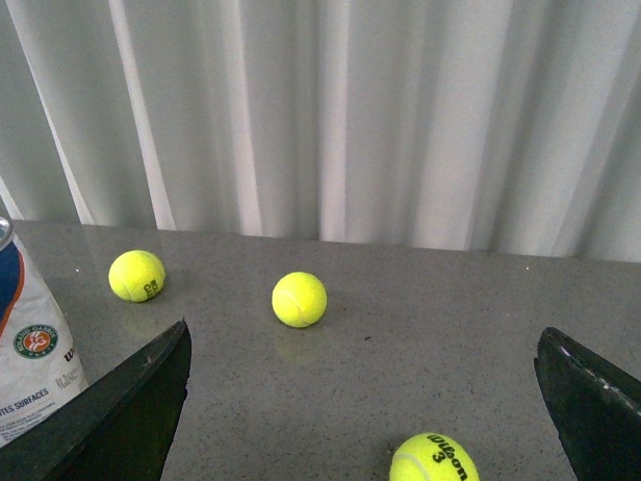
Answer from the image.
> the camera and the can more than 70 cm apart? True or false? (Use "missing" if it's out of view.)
false
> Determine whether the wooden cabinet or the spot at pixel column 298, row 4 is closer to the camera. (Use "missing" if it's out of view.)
missing
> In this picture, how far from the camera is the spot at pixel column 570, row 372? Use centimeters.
approximately 8.6 cm
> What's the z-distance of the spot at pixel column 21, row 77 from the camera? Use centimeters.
approximately 64.6 cm
